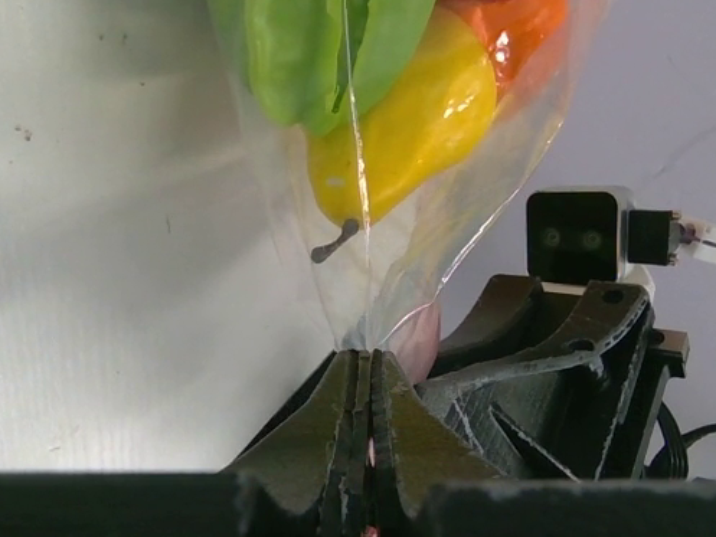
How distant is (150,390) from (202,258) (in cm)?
6.0

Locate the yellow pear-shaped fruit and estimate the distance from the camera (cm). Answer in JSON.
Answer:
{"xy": [406, 114], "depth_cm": 16.7}

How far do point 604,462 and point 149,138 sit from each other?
19.4 centimetres

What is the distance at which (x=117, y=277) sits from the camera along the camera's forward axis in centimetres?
22.0

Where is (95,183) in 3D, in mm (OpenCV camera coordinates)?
(-83, -27, 197)

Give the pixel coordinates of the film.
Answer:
[435,209]

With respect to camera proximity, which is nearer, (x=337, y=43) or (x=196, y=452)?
(x=337, y=43)

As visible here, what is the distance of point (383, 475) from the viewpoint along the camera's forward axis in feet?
0.24

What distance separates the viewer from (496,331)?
0.730 feet

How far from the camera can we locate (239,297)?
0.32m

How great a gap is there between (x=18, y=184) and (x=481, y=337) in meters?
0.15

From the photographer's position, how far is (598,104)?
558 mm

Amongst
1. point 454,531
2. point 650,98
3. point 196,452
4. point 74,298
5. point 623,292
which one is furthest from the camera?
point 650,98

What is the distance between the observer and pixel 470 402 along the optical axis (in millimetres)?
170

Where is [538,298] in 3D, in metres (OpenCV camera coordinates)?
(0.071, 0.012, 0.244)

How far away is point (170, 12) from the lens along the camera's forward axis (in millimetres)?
206

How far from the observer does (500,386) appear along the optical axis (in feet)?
0.59

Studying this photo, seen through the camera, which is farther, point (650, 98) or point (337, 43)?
point (650, 98)

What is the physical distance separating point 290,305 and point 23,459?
0.20m
